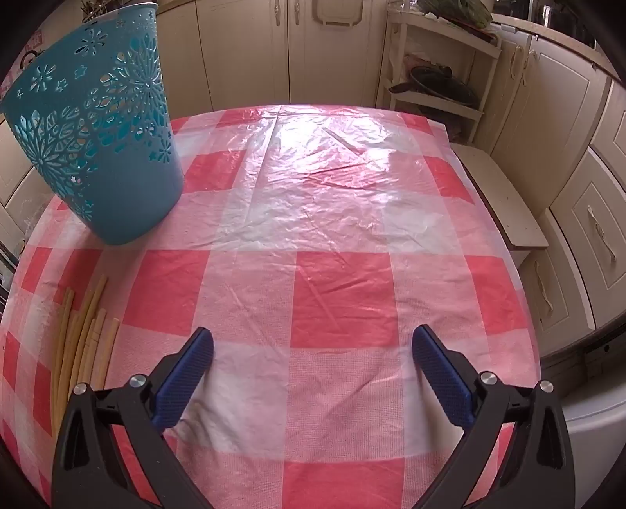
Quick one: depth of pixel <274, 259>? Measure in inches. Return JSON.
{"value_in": 5.5}
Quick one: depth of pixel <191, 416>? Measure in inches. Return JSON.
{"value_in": 3.5}
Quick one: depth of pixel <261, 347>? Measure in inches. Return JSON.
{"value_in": 4.4}
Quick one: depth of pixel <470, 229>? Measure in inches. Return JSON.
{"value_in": 6.0}
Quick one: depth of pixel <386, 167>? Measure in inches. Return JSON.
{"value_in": 7.3}
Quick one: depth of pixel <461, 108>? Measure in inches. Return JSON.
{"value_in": 22.9}
